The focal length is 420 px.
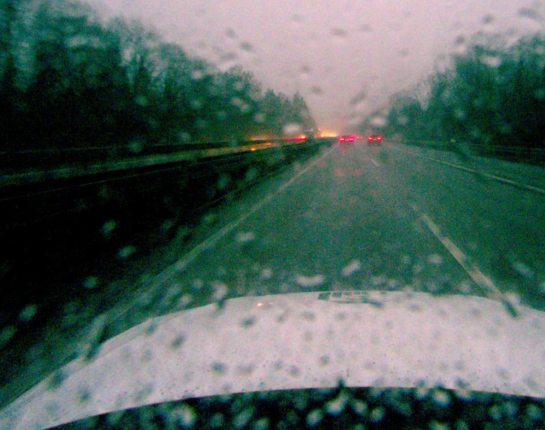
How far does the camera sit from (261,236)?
6.73 metres

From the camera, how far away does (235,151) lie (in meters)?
16.1

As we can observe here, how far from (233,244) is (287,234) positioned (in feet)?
2.85

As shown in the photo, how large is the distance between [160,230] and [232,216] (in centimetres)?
146

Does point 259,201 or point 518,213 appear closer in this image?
point 518,213

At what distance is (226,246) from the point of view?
6278 millimetres

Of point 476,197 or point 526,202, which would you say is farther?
point 476,197

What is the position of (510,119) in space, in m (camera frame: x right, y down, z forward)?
(22.25, -8.48, 35.88)

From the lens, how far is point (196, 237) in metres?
6.96

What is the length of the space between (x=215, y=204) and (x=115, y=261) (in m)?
4.04

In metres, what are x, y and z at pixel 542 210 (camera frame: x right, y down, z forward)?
(5.20, -0.02, 7.58)

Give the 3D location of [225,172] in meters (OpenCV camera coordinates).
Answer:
(-1.64, -1.52, 15.50)

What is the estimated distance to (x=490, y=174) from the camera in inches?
574

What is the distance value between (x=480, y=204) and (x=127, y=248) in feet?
22.1

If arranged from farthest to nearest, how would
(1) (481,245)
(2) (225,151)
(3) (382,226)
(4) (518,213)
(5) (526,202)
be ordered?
(2) (225,151) > (5) (526,202) > (4) (518,213) > (3) (382,226) > (1) (481,245)

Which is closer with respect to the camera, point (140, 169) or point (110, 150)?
point (110, 150)

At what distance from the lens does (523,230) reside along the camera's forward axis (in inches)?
242

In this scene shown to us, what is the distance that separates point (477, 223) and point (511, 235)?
39.4 inches

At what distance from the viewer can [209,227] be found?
7483 millimetres

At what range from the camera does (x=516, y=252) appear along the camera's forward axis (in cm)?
514

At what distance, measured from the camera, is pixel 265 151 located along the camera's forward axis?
2153 cm

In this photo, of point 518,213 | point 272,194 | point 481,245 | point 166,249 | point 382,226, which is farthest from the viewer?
point 272,194

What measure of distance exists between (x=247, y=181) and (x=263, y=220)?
5052 mm
